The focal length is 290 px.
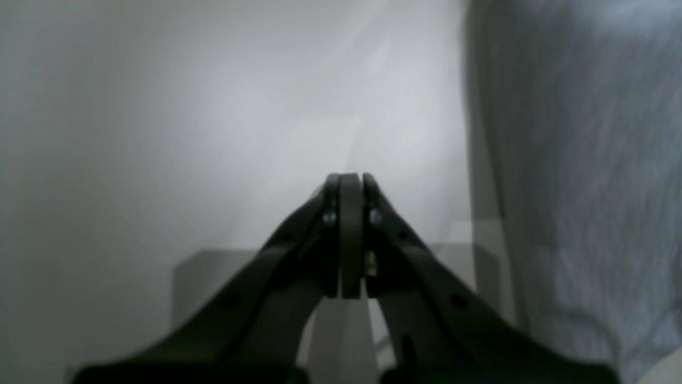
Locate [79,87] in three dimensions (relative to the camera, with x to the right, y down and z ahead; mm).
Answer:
(-115, -46, 123)

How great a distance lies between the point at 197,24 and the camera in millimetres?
129

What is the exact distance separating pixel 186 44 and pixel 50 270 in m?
0.116

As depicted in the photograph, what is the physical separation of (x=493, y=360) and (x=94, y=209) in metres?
0.156

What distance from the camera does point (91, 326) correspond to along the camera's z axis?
125mm

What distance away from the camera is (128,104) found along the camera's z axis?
126 mm

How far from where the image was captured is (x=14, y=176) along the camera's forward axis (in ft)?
0.399

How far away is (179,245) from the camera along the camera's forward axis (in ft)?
0.421

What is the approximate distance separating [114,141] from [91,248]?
47 mm

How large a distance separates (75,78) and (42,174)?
4.4 cm

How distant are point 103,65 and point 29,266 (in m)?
0.093

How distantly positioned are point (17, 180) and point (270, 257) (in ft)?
0.439

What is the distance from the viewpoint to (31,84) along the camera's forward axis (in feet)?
0.390

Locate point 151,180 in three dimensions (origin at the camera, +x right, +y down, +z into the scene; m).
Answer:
(-0.086, -0.006, 0.127)

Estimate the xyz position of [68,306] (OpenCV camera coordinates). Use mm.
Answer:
(-121, 48, 124)

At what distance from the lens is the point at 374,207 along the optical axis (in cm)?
9.5

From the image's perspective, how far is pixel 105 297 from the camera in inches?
4.92

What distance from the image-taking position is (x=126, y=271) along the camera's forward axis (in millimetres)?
126
